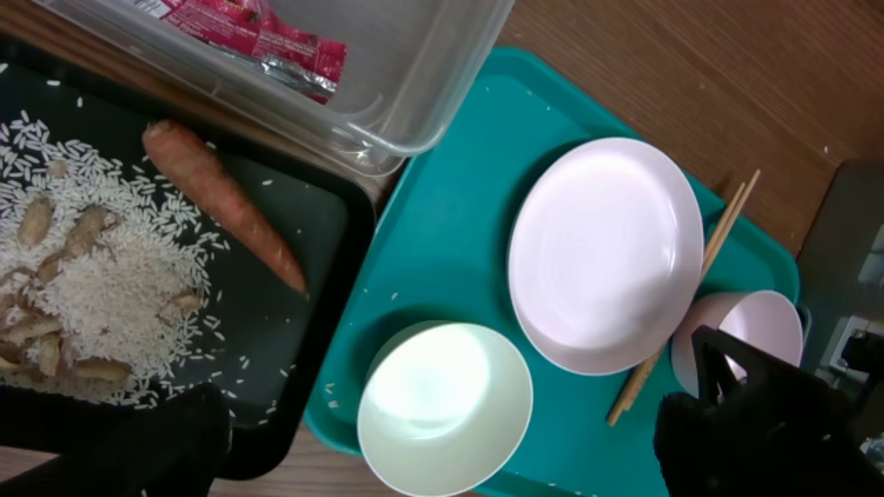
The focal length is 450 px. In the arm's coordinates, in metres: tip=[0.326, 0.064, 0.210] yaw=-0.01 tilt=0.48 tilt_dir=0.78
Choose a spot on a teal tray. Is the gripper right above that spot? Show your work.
Teal tray: pixel (434, 269)
Where the gripper would land: (330, 263)
Offset right in the picture ≈ 0.073 m
Offset up in the picture ≈ -0.008 m
Picture right, in the arm's axes = (cos(yaw), sin(yaw)) = (cos(-0.01), sin(-0.01)) = (1.000, -0.010)
Picture up, in the arm's axes = (-sin(yaw), cos(yaw)) = (0.010, 1.000)
Move = offset right * picture right + offset up * picture up = 0.073 * (1.000, -0.010) + (-0.008) * (0.010, 1.000) = (0.073, -0.009) m
New position = tip + move = (0.326, 0.064) + (0.073, -0.009) = (0.399, 0.055) m
Distance to move = sqrt(0.073^2 + (-0.009)^2) = 0.074 m
Lined up (within 0.02 m)? 0.074 >= 0.02, so no
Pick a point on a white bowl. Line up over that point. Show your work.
White bowl: pixel (446, 402)
Where the gripper would land: (330, 263)
Offset right in the picture ≈ 0.083 m
Offset up in the picture ≈ -0.109 m
Picture right, in the arm's axes = (cos(yaw), sin(yaw)) = (cos(-0.01), sin(-0.01)) = (1.000, -0.010)
Picture up, in the arm's axes = (-sin(yaw), cos(yaw)) = (0.010, 1.000)
Move = offset right * picture right + offset up * picture up = 0.083 * (1.000, -0.010) + (-0.109) * (0.010, 1.000) = (0.082, -0.110) m
New position = tip + move = (0.326, 0.064) + (0.082, -0.110) = (0.408, -0.046) m
Distance to move = sqrt(0.082^2 + (-0.110)^2) = 0.137 m
Lined up before the move (within 0.02 m)? 0.137 >= 0.02, so no
